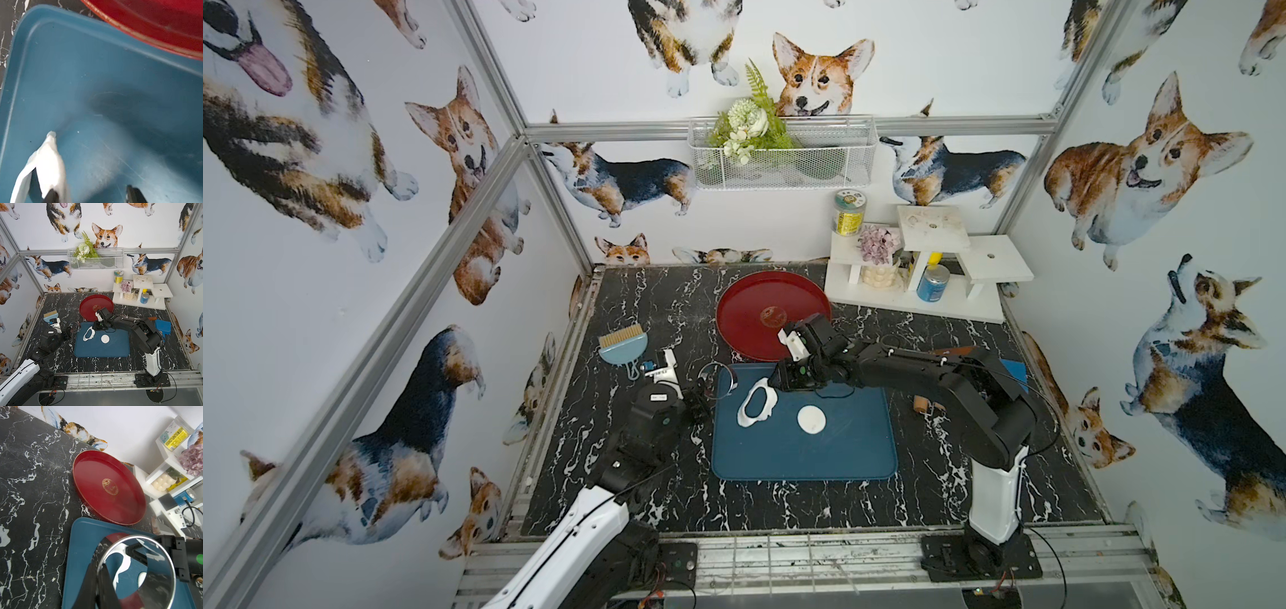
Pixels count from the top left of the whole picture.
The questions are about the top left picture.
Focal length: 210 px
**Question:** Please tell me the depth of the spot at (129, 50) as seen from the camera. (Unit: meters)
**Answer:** 0.13 m

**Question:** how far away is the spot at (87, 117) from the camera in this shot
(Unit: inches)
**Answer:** 6 in

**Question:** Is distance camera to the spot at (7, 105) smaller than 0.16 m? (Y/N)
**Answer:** N

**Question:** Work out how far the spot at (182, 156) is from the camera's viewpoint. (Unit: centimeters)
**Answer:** 12 cm

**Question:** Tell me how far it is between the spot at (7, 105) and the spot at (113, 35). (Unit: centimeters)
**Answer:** 13 cm

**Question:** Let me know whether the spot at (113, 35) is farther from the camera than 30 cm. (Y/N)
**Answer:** N

